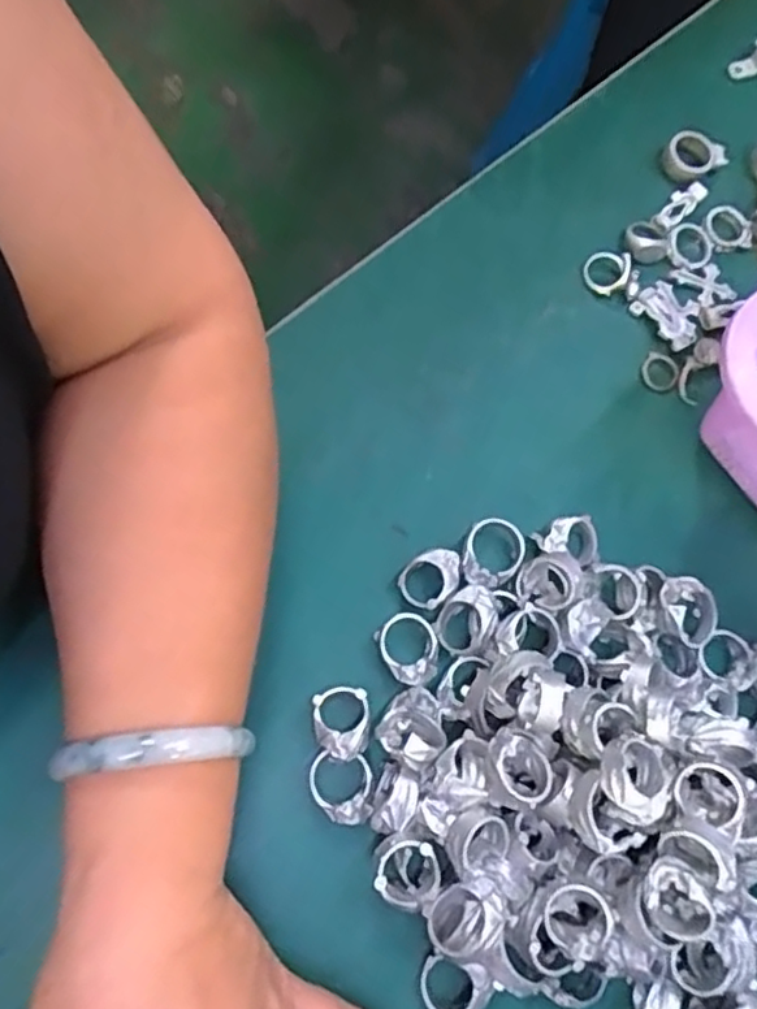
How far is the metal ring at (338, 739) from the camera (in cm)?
30.4
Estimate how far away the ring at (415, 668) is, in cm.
31.6
